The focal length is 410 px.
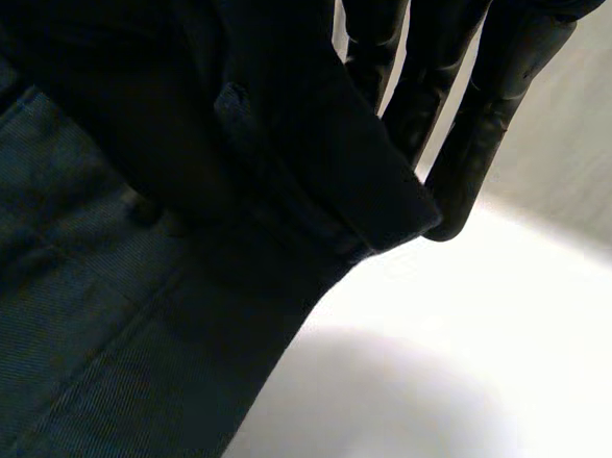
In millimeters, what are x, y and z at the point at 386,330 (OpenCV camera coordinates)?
(48, 61, 245)

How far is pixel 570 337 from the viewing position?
0.904ft

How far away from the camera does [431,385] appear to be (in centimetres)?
20.9

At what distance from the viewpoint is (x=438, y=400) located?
0.658ft

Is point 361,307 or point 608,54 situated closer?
point 361,307

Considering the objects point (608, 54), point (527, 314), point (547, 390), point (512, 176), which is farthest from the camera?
point (512, 176)

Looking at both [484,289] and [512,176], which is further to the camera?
[512,176]

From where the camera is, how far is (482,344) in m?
0.248

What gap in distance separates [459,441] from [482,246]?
10.18 inches

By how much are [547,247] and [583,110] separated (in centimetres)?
18.1

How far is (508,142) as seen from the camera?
0.564m

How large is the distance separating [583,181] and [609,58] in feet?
0.465

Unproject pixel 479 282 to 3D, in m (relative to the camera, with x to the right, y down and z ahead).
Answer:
(0.139, 0.043, 0.326)

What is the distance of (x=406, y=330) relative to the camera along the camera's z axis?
0.814 feet

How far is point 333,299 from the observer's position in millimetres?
265

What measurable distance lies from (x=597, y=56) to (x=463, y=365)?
0.448 metres

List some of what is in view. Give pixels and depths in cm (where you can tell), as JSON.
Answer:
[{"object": "garment", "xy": [109, 294]}, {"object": "table", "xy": [485, 378], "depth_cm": 22.0}]

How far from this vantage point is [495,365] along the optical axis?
0.232m
